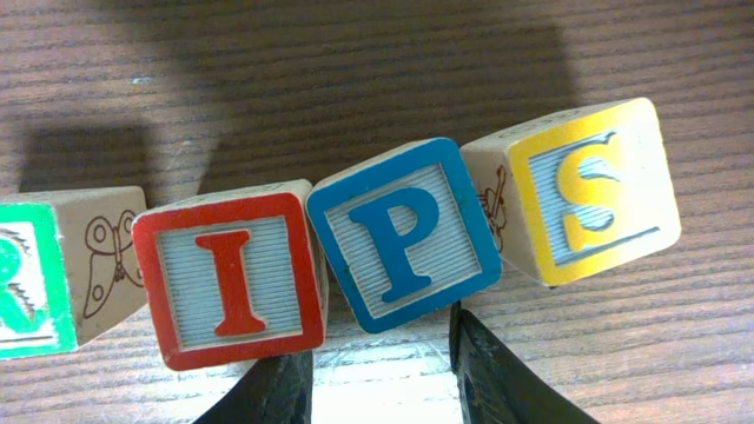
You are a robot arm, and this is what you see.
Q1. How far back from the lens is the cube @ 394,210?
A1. 2.7 in.

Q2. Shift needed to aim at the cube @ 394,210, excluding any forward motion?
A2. 0.2 in right, then 1.7 in up.

